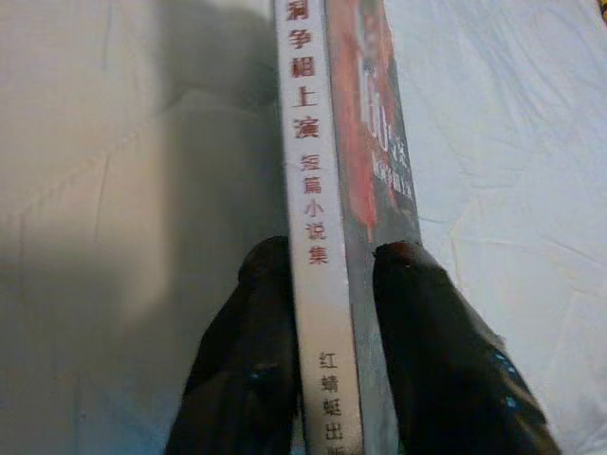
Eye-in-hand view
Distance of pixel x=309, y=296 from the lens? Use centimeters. 6.8 cm.
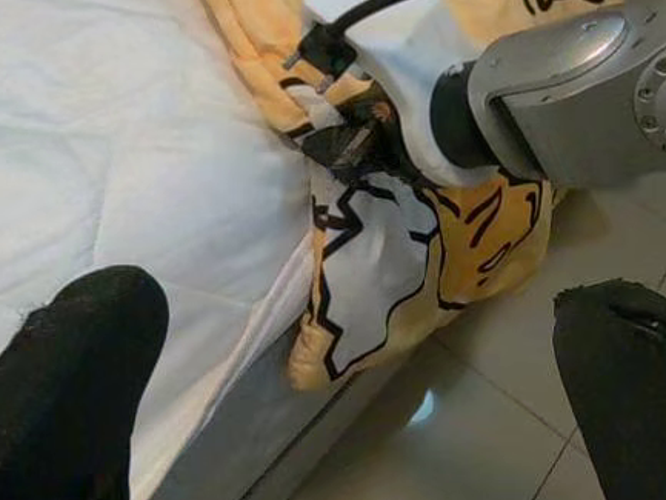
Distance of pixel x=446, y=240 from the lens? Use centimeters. 41.8 cm.
